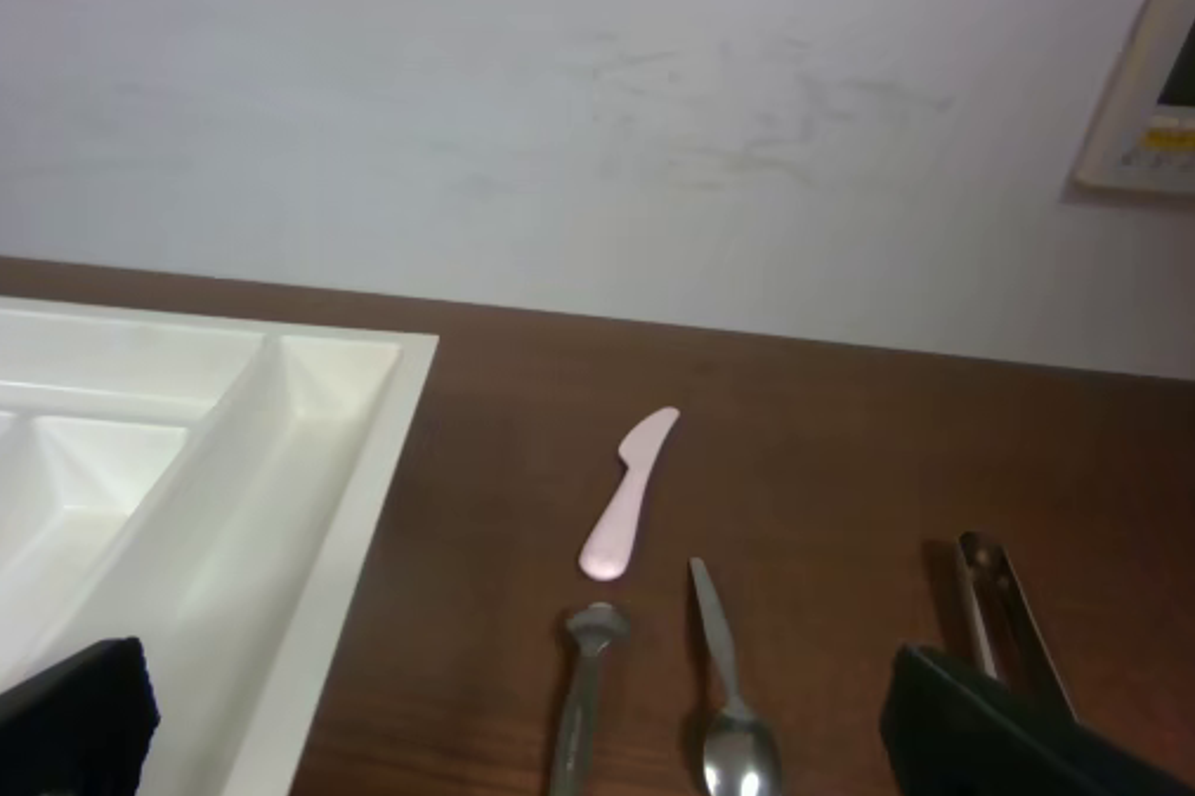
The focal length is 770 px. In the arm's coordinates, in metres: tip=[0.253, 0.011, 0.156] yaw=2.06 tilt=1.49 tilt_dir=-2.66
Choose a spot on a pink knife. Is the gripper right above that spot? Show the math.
Pink knife: at (627, 497)
Spot straight below the gripper: below the image
Error right in the image ≈ 0.072 m
Error up in the image ≈ 0.264 m
Image right, in the arm's axes = (cos(yaw), sin(yaw)) = (cos(2.06), sin(2.06)) = (-0.470, 0.883)
Image up, in the arm's axes = (-sin(yaw), cos(yaw)) = (-0.883, -0.470)
Move = error right · image right + error up · image up = 0.072 · (-0.470, 0.883) + 0.264 · (-0.883, -0.470) = (-0.267, -0.061) m
New position = tip + move = (0.253, 0.011) + (-0.267, -0.061) = (-0.014, -0.050) m
Distance to move = √((-0.267)² + (-0.061)²) = 0.274 m
Lined up (within 0.02 m)? 0.274 ≥ 0.02, so no
